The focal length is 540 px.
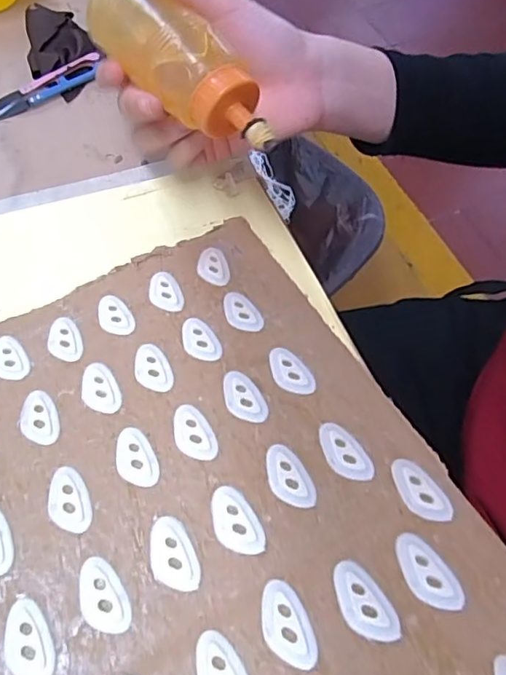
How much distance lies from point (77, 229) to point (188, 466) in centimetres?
14.8

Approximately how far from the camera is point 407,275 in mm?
1231

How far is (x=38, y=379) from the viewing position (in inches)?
10.36

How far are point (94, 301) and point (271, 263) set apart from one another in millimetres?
103

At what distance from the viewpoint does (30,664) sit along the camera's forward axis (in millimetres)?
214

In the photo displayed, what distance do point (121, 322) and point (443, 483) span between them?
16.0 centimetres

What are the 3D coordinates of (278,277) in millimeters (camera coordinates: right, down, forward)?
(11, -38, 312)

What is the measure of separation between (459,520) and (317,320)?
0.330ft

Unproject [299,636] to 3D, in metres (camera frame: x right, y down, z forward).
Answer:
(0.012, 0.100, 0.233)

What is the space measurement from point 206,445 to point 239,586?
0.052 meters

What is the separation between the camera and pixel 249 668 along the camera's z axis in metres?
0.228

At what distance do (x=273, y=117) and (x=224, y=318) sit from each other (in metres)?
0.118

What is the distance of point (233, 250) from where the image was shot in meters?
0.316

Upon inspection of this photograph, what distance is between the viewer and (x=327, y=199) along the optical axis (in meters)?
0.837

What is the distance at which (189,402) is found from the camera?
26.9cm

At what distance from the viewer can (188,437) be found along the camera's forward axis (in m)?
0.259

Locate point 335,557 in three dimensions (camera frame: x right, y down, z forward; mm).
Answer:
(27, 79, 250)

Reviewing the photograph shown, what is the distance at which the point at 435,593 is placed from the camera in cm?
24.7
